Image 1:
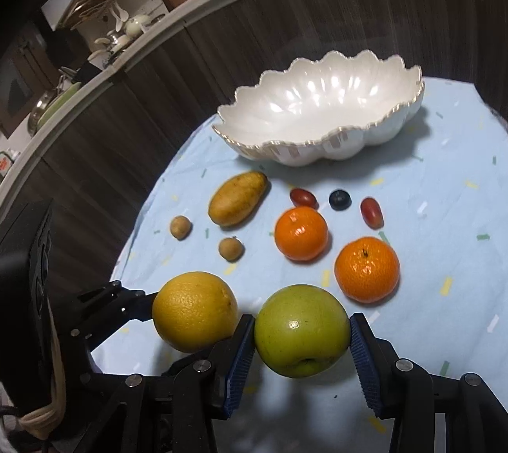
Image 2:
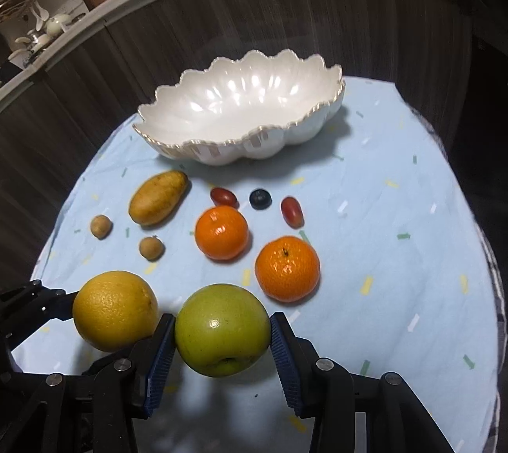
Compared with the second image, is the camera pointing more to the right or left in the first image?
left

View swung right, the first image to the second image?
yes

